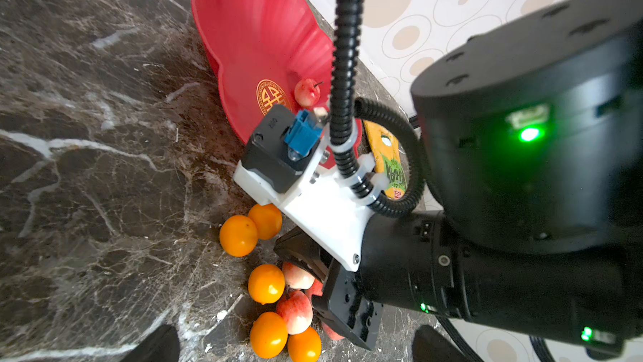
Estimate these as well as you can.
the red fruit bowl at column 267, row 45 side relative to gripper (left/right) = left
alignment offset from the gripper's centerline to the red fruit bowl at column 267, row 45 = left 34mm, then up 114mm
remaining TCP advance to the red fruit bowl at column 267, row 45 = 301mm
